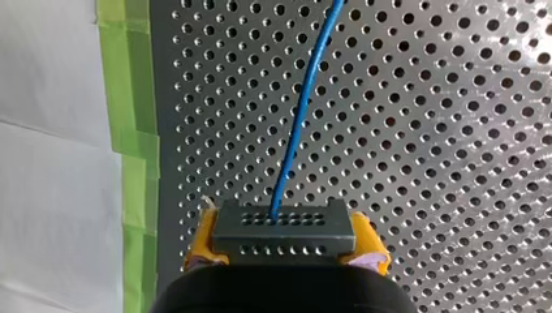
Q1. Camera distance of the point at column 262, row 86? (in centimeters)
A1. 34.2 centimeters

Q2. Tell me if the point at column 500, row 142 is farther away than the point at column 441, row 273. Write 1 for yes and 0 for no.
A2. 0

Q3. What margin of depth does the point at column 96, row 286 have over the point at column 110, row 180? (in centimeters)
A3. 6.3 centimeters

